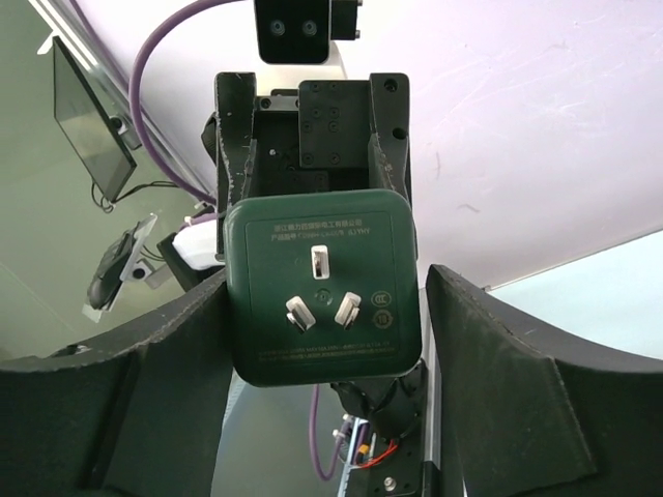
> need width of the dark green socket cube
It's about 5.5 cm across.
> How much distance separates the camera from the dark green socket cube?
About 11.9 cm.
